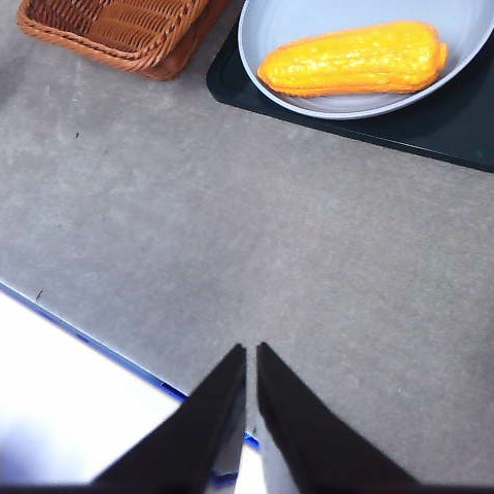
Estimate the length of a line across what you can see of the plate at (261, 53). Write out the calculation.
Actual span ≈ 16.8 cm
Opposite edges: (241, 60), (471, 60)
Span in the image = 471 − 241 = 230 px
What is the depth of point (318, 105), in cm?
36.3
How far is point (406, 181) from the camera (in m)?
0.328
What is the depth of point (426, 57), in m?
0.308
